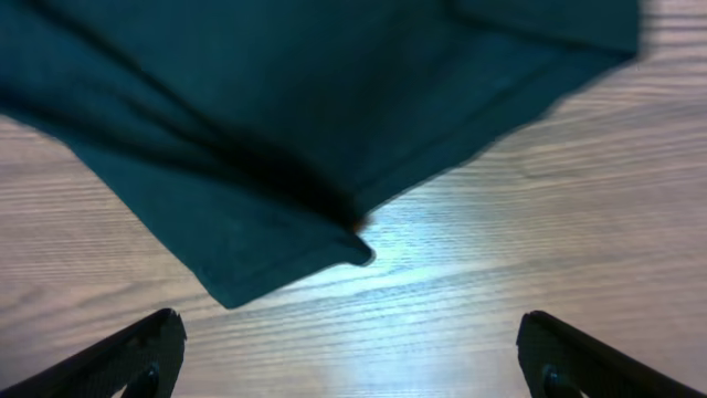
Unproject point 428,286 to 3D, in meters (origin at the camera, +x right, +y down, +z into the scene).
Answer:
(0.051, 0.058, 0.235)

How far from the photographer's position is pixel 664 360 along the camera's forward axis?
253mm

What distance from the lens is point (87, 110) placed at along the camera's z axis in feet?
0.644

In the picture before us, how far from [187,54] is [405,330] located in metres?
0.218

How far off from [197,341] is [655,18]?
1.095 feet

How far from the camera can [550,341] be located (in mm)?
81

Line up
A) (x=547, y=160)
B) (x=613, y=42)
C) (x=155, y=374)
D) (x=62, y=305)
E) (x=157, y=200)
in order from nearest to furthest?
(x=155, y=374) < (x=613, y=42) < (x=547, y=160) < (x=157, y=200) < (x=62, y=305)

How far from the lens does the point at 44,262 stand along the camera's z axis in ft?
0.796

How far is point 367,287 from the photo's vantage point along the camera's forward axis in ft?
0.780

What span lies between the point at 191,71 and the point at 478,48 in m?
0.144

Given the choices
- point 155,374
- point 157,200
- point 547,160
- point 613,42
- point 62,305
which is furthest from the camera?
point 62,305

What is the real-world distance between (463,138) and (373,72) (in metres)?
0.059

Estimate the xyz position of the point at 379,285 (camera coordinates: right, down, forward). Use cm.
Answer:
(1.9, 5.8, 23.6)

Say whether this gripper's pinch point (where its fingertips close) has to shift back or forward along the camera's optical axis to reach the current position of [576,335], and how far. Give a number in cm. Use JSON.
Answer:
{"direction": "back", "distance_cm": 2.0}

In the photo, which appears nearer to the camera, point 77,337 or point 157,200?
point 157,200

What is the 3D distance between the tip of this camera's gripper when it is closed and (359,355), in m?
0.189

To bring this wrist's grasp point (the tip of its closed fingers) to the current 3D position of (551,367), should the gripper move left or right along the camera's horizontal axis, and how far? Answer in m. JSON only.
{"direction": "right", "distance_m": 0.046}

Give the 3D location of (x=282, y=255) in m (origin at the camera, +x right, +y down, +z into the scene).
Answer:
(-0.043, 0.037, 0.225)

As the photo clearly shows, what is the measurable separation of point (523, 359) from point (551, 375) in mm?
13

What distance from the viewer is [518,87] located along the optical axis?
7.01 inches

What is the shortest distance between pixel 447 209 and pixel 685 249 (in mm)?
146

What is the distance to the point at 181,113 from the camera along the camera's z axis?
193mm

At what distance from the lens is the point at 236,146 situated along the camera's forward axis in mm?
200

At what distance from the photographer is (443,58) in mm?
174

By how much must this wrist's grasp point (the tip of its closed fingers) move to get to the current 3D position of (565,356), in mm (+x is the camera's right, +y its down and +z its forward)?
(46, -1, -20)

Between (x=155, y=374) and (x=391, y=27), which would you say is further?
(x=391, y=27)

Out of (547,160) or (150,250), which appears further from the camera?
(150,250)
